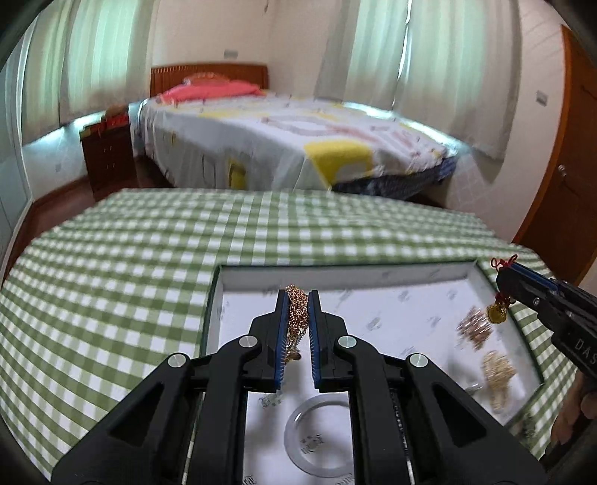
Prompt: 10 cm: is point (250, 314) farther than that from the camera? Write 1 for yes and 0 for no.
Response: 1

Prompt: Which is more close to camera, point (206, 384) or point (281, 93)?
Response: point (206, 384)

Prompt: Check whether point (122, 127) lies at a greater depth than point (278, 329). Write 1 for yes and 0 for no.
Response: 1

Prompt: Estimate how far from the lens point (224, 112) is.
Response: 72.3 cm

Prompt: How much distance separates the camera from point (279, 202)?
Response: 38.1 cm

